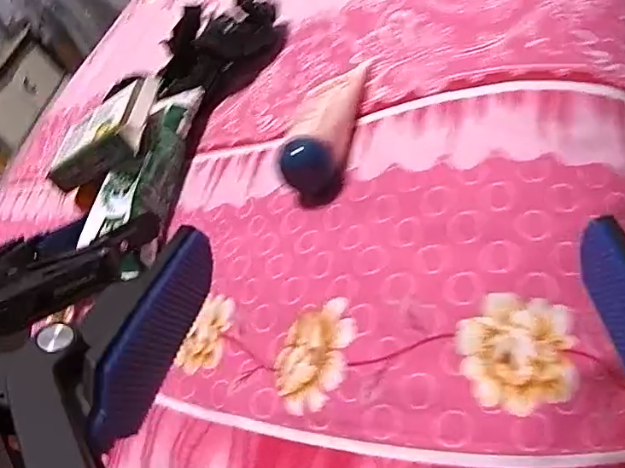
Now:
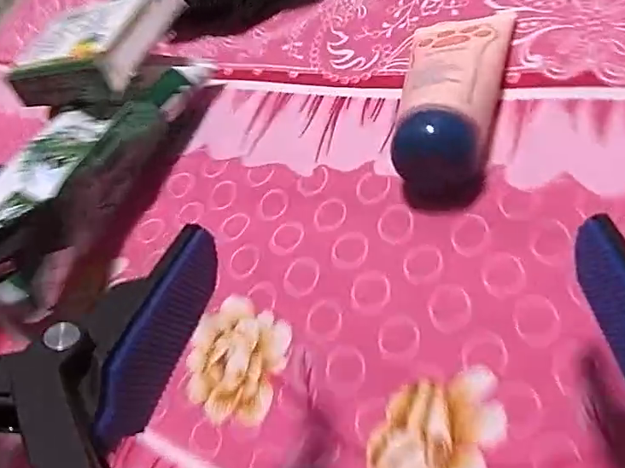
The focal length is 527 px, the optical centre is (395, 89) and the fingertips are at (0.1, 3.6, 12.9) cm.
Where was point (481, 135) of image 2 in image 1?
[337, 150]
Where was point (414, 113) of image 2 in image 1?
[286, 145]
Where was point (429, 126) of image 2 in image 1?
[293, 151]
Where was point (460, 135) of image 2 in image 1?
[315, 152]
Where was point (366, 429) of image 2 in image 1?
[275, 353]
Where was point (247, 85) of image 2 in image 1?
[204, 157]
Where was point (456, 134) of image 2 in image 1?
[311, 152]
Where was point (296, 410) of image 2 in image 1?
[236, 352]
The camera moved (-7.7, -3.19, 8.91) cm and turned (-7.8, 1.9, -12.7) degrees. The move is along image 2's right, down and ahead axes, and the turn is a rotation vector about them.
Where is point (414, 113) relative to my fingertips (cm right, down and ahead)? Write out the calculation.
In image 1: (286, 145)
Lens distortion: small
Corrected for the turn = (286, 145) rotated by (7.8, -1.9, 12.7) degrees = (266, 46)
Parallax in x = 266 - 414 = -148 px
Pixels from centre = 266 - 395 = -129 px
Depth = (focal length * move right - pixels from centre * move ahead) / parallax = (527 * (-7.7) - (-129) * 8.91) / (-148) = (-4057.9 - (-1149.39)) / (-148) = -2908.51 / (-148) = 19.7 cm
Right of the camera = (x - centre x) * depth / focal length = (414 - 395) * 19.7 / 527 = 0.7 cm
Down from the camera = (y - centre y) * depth / focal length = (113 - 89) * 19.7 / 527 = 0.9 cm
From the fingertips = (right, down, depth) - fingertips = (0.7, 0.9, 19.7) - (0.1, 3.6, 12.9) = (0.6, -2.7, 6.8) cm
Would the fingertips close on that exact spot? no
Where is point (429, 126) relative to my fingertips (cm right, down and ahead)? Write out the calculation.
In image 1: (293, 151)
Lens distortion: small
Corrected for the turn = (293, 151) rotated by (7.8, -1.9, 12.7) degrees = (272, 54)
Parallax in x = 272 - 429 = -157 px
Pixels from centre = 272 - 395 = -123 px
Depth = (focal length * move right - pixels from centre * move ahead) / parallax = (527 * (-7.7) - (-123) * 8.91) / (-157) = (-4057.9 - (-1095.93)) / (-157) = -2961.97 / (-157) = 18.9 cm
Right of the camera = (x - centre x) * depth / focal length = (429 - 395) * 18.9 / 527 = 1.2 cm
Down from the camera = (y - centre y) * depth / focal length = (126 - 89) * 18.9 / 527 = 1.3 cm
From the fingertips = (right, down, depth) - fingertips = (1.2, 1.3, 18.9) - (0.1, 3.6, 12.9) = (1.1, -2.3, 6.0) cm
Would the fingertips close on that exact spot? no
